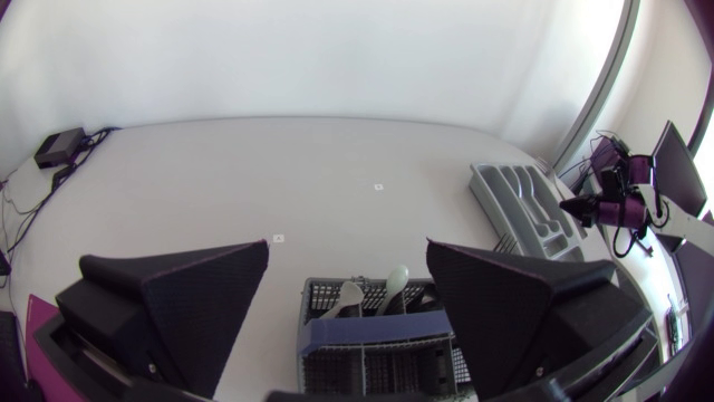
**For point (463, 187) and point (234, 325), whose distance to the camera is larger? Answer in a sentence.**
It would be point (463, 187).

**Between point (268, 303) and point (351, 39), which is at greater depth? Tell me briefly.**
Farther: point (351, 39)

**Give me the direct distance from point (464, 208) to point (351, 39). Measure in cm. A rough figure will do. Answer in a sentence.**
That's roughly 48 centimetres.

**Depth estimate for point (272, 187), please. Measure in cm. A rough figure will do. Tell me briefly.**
49 centimetres.

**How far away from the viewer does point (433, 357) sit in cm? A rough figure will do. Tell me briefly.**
Somewhere near 23 centimetres.

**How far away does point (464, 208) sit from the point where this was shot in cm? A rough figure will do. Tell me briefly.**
53 centimetres.

